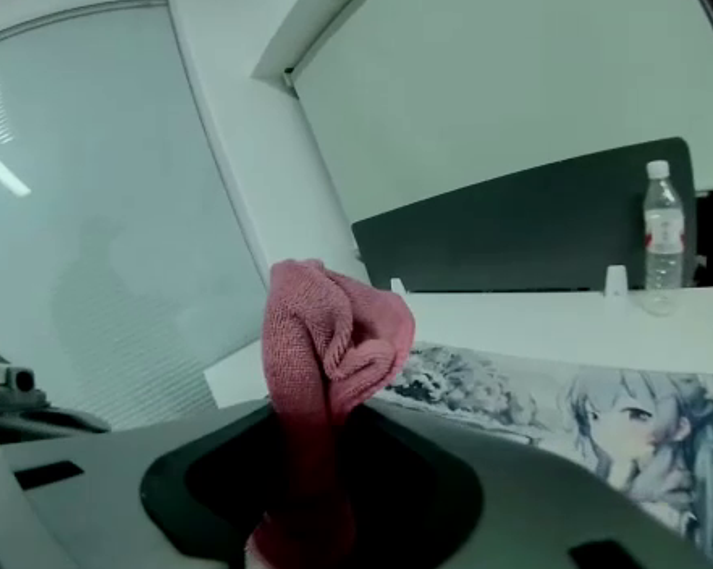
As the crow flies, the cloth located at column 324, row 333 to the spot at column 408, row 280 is 64.3 cm.
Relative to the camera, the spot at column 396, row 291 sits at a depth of 75.3 cm.
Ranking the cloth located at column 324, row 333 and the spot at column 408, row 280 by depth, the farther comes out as the spot at column 408, row 280.
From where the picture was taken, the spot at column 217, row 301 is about 74.0 cm away.
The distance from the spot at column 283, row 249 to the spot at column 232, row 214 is 23.3 cm.
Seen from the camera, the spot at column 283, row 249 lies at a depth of 87.8 cm.
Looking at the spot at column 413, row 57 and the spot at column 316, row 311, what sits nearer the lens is the spot at column 316, row 311.
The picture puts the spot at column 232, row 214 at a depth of 78.3 cm.
